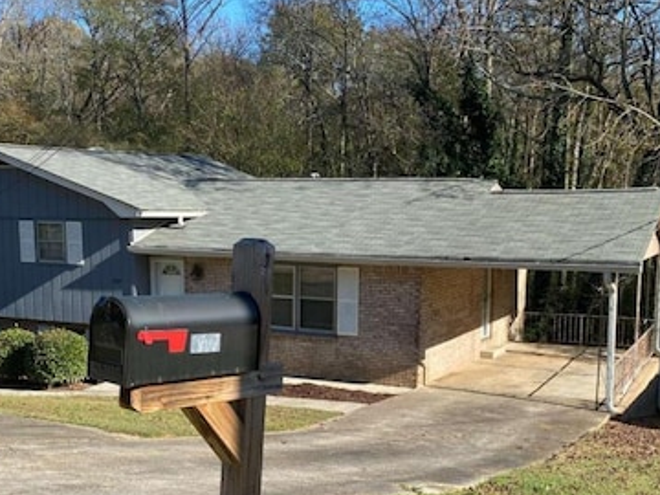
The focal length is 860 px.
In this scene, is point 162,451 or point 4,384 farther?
point 4,384

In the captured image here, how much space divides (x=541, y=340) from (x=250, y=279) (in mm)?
21622

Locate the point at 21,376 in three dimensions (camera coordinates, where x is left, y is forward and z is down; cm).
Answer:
(678, 1826, 282)

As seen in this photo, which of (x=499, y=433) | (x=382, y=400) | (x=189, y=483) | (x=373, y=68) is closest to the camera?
(x=189, y=483)

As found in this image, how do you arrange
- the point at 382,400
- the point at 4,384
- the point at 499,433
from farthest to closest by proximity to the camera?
the point at 4,384 > the point at 382,400 > the point at 499,433

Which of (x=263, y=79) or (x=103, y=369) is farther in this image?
(x=263, y=79)

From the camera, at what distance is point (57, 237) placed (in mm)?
20549

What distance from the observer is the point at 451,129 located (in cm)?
2792

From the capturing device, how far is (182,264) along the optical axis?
772 inches

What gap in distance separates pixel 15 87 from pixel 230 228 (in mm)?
27359

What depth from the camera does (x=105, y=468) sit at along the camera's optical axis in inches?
373

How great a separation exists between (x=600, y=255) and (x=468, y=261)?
225 centimetres

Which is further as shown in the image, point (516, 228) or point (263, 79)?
point (263, 79)

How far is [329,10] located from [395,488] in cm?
2912

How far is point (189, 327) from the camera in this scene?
333cm

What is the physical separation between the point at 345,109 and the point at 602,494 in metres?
27.1

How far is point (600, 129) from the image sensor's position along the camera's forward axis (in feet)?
94.2

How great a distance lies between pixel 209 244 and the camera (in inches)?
737

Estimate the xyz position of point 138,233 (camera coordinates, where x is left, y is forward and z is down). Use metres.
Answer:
(4.43, 19.65, -0.32)

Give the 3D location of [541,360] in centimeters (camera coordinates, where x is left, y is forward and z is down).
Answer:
(-489, 2018, 263)

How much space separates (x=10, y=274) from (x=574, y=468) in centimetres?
1530

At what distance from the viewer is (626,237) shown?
15354 millimetres

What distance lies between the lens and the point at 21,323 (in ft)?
69.9
